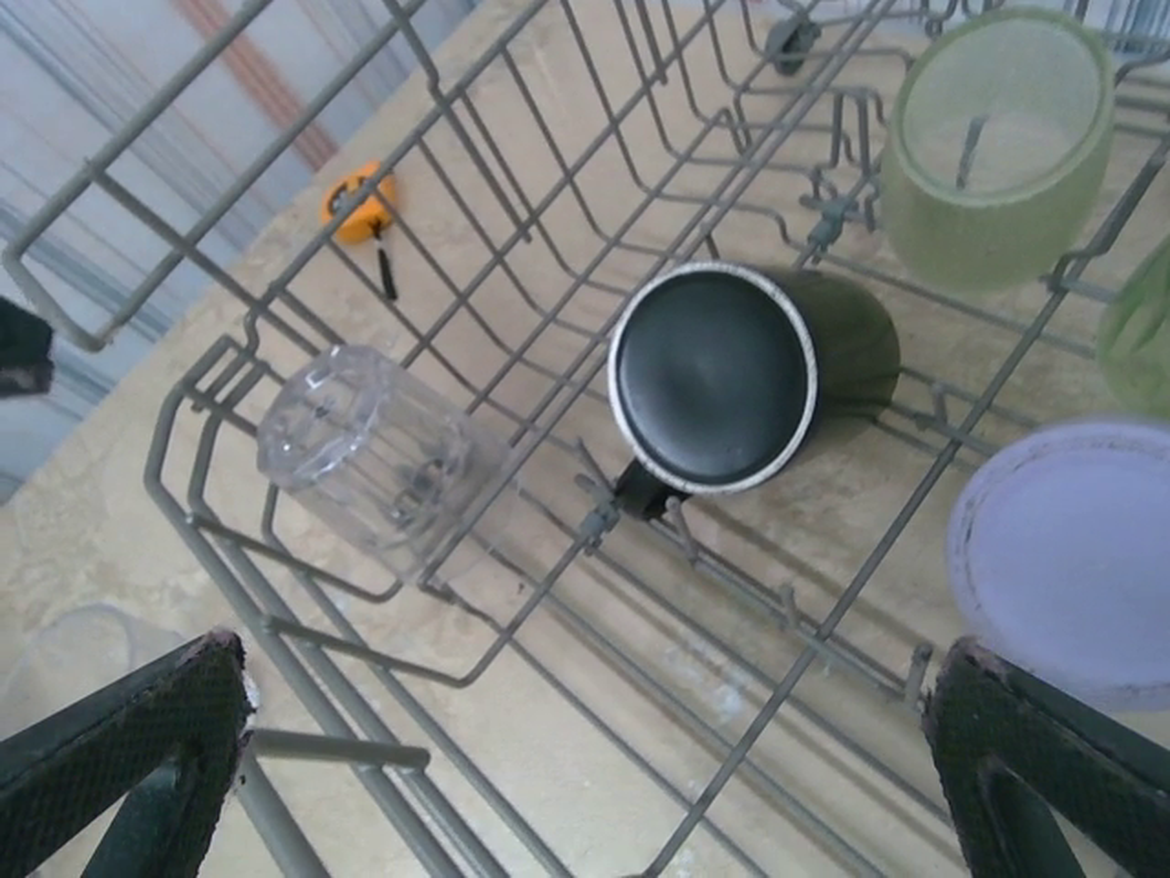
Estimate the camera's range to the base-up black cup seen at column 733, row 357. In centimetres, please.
Close to 24.3 cm.
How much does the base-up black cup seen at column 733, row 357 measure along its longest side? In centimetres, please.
Looks like 11.6 cm.
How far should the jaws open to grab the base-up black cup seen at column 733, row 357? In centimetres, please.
Approximately 7.2 cm.
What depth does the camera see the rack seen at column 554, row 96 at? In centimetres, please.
Depth: 56.0 cm.
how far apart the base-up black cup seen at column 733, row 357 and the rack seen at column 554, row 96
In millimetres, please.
I'd say 403 mm.
